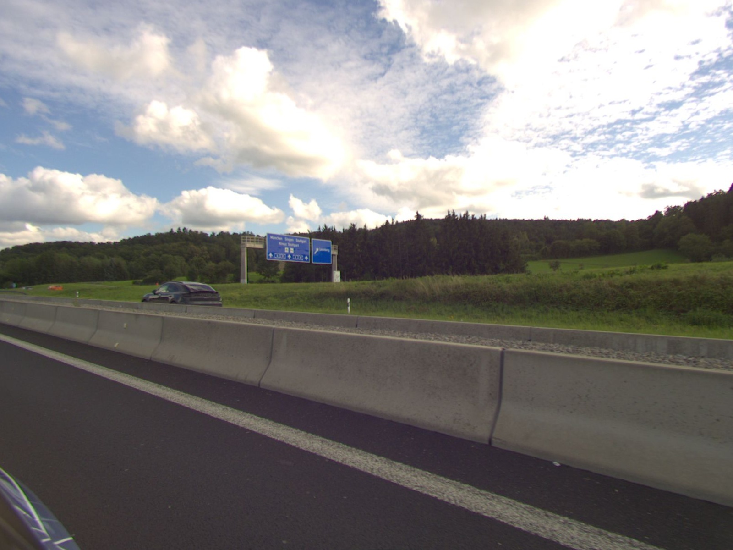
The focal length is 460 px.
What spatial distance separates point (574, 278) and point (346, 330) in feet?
72.0

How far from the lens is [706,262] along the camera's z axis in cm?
2712

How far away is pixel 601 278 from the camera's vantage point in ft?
80.2

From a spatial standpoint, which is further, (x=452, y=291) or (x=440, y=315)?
(x=452, y=291)

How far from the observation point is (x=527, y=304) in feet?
79.3

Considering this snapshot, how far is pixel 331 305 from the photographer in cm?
3360

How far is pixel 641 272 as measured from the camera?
82.0 ft

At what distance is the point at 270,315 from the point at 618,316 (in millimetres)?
16766

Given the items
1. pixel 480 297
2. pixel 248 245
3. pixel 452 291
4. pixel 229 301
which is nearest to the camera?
pixel 229 301

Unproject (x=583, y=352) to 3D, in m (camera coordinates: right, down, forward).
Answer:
(2.54, 0.88, 5.22)

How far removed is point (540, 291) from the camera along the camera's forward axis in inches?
958

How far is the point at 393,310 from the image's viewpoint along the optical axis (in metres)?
29.1

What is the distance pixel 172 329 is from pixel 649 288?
2119 centimetres

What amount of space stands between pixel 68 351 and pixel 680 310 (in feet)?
72.5

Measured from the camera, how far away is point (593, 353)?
202 inches

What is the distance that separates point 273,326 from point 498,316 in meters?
17.5

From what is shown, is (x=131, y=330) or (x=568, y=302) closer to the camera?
(x=131, y=330)

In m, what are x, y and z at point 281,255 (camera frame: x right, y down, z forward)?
(-13.25, -2.86, 72.40)

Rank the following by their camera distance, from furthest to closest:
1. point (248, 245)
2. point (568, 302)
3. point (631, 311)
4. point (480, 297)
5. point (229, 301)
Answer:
point (248, 245) > point (480, 297) > point (568, 302) > point (631, 311) > point (229, 301)

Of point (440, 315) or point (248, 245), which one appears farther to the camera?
point (248, 245)

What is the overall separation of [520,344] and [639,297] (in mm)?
18332

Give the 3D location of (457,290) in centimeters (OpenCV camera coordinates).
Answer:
(559, 96, 2778)

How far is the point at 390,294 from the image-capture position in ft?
102
